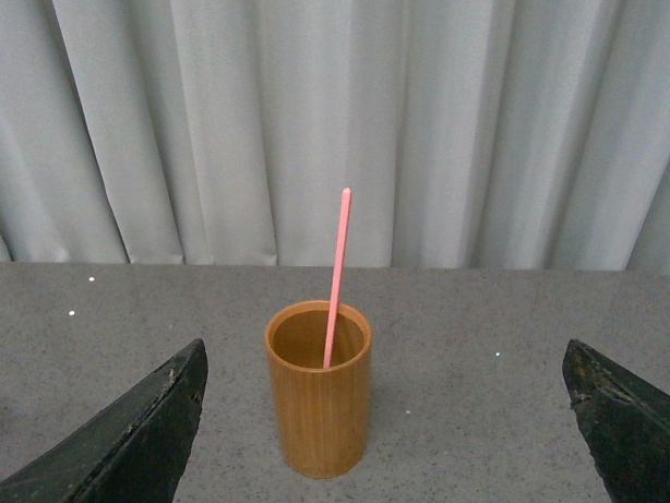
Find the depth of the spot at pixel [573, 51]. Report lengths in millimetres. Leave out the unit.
511
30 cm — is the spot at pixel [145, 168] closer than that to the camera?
no
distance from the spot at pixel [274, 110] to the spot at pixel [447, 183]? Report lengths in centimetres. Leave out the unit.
25.3
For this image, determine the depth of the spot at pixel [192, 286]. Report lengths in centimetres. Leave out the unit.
61.2
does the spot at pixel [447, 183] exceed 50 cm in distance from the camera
yes
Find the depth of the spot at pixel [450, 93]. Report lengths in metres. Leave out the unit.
0.541
